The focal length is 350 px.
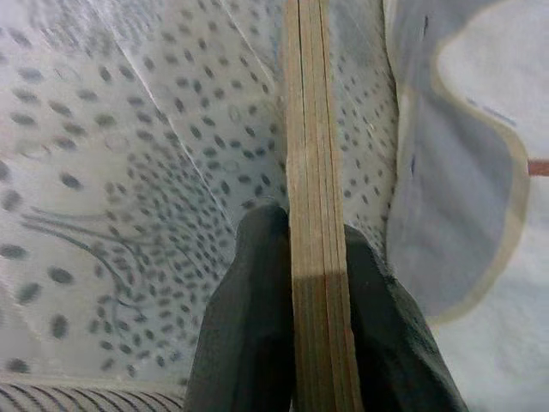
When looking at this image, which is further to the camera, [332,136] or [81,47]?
[81,47]

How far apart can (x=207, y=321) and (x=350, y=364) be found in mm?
27

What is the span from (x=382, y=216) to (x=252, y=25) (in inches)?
6.76

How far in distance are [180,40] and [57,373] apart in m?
0.183

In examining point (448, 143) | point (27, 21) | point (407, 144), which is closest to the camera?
point (27, 21)

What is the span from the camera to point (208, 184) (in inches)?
7.40

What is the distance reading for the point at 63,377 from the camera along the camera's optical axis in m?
0.127

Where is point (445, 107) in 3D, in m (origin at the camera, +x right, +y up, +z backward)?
(0.130, 0.076, -0.269)

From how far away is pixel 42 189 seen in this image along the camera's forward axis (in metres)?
0.142

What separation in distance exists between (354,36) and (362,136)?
120 mm

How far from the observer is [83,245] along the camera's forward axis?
144 millimetres

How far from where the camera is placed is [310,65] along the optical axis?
8.1cm

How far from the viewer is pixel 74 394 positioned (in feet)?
0.419

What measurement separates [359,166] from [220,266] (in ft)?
0.486

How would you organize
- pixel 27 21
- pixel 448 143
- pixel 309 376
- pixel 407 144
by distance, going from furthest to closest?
pixel 407 144 → pixel 448 143 → pixel 27 21 → pixel 309 376

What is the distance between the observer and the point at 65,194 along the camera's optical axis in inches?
5.76

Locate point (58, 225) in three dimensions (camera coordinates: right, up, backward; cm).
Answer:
(-8.9, -0.8, -14.1)

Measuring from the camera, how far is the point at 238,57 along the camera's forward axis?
0.765 ft

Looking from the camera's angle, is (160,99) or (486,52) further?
(486,52)

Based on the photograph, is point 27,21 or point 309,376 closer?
point 309,376

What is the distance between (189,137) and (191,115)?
0.015 meters

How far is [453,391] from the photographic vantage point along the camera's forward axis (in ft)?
0.181

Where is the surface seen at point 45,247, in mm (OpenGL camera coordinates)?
(-91, -17, -136)
